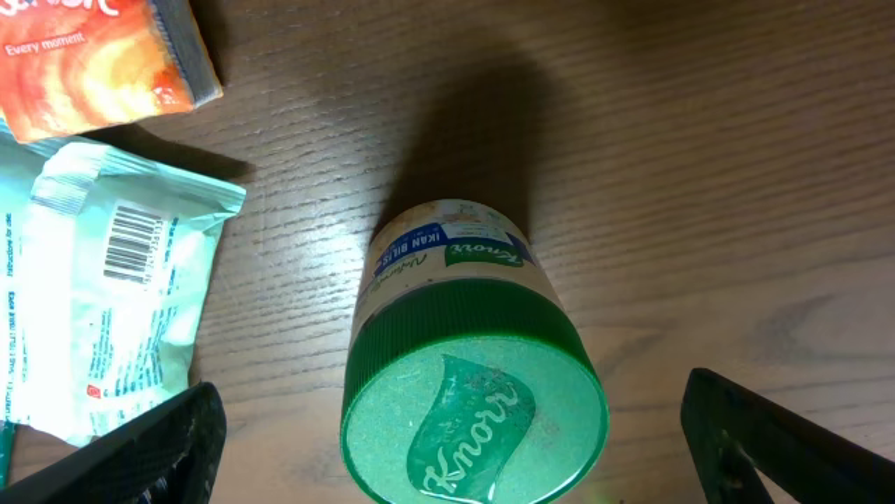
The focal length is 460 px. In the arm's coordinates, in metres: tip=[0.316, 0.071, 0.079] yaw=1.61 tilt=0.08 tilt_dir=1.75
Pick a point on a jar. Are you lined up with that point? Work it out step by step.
Jar: at (473, 349)
Spot straight below the gripper: (440, 394)
Gap right in the picture ~ 0.007 m
Gap up in the picture ~ 0.012 m
Picture right, in the arm's axes = (cos(yaw), sin(yaw)) = (cos(1.61), sin(1.61)) = (-0.039, 0.999)
Picture up, in the arm's axes = (-sin(yaw), cos(yaw)) = (-0.999, -0.039)
Move = gap right * picture right + gap up * picture up = 0.007 * (-0.039, 0.999) + 0.012 * (-0.999, -0.039) = (-0.012, 0.007) m
Goal = tip + move = (0.316, 0.071) + (-0.012, 0.007) = (0.304, 0.078) m
Length of the move = sqrt((-0.012)**2 + 0.007**2) = 0.014 m
Lined up (within 0.02 m)? 0.014 < 0.02, so yes
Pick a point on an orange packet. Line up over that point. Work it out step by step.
Orange packet: at (97, 56)
Spot straight below the gripper: (440, 394)
Gap right in the picture ~ -0.083 m
Gap up in the picture ~ 0.069 m
Picture right, in the arm's axes = (cos(yaw), sin(yaw)) = (cos(1.61), sin(1.61)) = (-0.039, 0.999)
Picture up, in the arm's axes = (-sin(yaw), cos(yaw)) = (-0.999, -0.039)
Move = gap right * picture right + gap up * picture up = -0.083 * (-0.039, 0.999) + 0.069 * (-0.999, -0.039) = (-0.066, -0.086) m
Goal = tip + move = (0.316, 0.071) + (-0.066, -0.086) = (0.250, -0.015) m
Length of the move = sqrt((-0.066)**2 + (-0.086)**2) = 0.108 m
Lined up already (within 0.02 m)? 0.108 >= 0.02, so no
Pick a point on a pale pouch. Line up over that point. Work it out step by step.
Pale pouch: at (97, 329)
Spot straight below the gripper: (440, 394)
Gap right in the picture ~ -0.111 m
Gap up in the picture ~ -0.015 m (as if seen from straight overhead; perspective puts the point's pixel above the landing spot)
Picture right, in the arm's axes = (cos(yaw), sin(yaw)) = (cos(1.61), sin(1.61)) = (-0.039, 0.999)
Picture up, in the arm's axes = (-sin(yaw), cos(yaw)) = (-0.999, -0.039)
Move = gap right * picture right + gap up * picture up = -0.111 * (-0.039, 0.999) + (-0.015) * (-0.999, -0.039) = (0.019, -0.110) m
Goal = tip + move = (0.316, 0.071) + (0.019, -0.110) = (0.335, -0.039) m
Length of the move = sqrt(0.019**2 + (-0.110)**2) = 0.112 m
Lined up already (within 0.02 m)? 0.112 >= 0.02, so no
